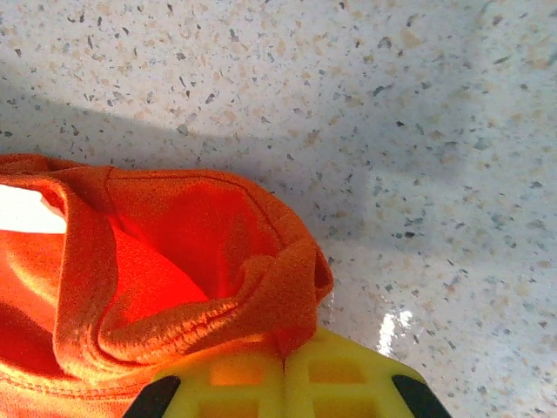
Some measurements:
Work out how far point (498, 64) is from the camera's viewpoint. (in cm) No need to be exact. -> Approximately 9 centimetres.
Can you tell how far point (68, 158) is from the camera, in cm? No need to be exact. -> 13 centimetres or so.
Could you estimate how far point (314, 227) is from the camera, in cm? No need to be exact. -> Depth: 11 centimetres.
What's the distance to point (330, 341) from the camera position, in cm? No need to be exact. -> I'd say 8 centimetres.
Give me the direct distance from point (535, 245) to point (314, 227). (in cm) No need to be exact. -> Roughly 7 centimetres.
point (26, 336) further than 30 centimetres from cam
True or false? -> False.
